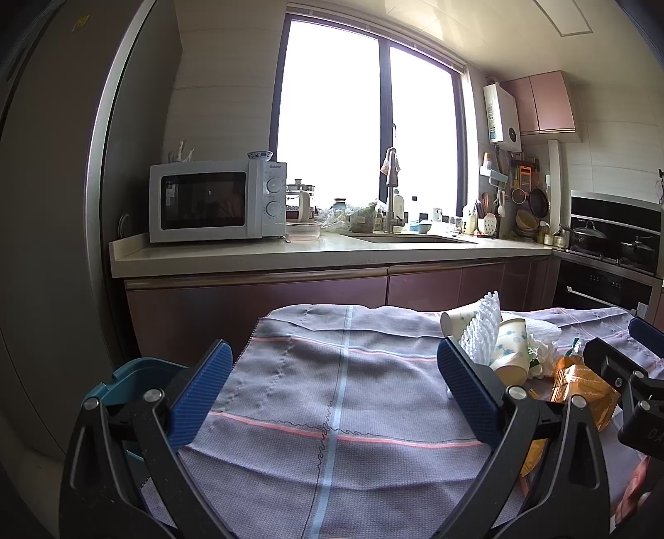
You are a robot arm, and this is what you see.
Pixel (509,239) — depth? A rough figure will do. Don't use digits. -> One hundred fifty-eight centimetres.
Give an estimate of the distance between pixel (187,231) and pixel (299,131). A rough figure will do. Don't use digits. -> Eighty-five centimetres.
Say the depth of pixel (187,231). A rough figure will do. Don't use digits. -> Sixty-seven centimetres.
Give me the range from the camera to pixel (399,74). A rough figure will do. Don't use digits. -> One hundred thirty-two centimetres.
